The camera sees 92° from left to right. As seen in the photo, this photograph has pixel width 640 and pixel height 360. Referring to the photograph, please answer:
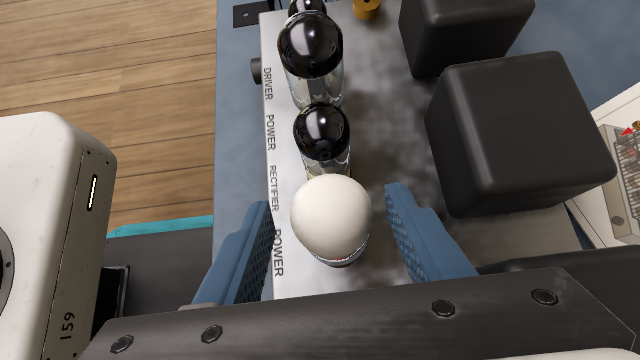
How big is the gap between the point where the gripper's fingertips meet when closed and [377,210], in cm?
9.5

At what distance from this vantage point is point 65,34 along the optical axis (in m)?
1.541

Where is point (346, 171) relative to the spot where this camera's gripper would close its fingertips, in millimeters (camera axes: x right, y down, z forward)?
(15, -21, 59)

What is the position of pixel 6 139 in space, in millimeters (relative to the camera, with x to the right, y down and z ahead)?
(-387, -50, 384)

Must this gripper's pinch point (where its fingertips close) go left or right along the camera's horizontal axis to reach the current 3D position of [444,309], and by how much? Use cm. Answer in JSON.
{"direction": "right", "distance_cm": 2.2}

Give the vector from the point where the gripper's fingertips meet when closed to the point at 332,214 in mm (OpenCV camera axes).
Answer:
(1, 0, -27)

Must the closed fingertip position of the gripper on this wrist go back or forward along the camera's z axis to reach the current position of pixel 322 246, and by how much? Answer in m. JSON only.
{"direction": "back", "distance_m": 0.024}

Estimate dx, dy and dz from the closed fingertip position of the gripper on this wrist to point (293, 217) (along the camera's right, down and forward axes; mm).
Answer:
(-17, 3, -17)

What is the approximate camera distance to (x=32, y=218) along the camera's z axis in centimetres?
34.2

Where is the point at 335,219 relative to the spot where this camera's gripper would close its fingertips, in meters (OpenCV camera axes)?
(0.002, 0.002, -0.028)

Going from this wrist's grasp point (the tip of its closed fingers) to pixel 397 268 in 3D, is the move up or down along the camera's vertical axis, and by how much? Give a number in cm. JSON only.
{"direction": "down", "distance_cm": 5.1}

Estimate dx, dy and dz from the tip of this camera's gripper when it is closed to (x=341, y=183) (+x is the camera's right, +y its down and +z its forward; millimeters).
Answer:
(6, -13, -19)

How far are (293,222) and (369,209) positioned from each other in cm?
3.6

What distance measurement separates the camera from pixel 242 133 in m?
0.361

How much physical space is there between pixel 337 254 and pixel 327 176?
0.037m

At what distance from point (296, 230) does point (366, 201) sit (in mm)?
35

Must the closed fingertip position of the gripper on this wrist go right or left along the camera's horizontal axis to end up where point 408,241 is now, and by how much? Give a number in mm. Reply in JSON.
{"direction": "right", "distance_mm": 29}

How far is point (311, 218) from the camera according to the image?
138 millimetres

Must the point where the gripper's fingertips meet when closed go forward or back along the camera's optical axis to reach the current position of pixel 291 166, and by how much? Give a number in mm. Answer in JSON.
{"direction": "forward", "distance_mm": 106}

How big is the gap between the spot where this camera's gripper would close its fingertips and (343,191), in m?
0.025
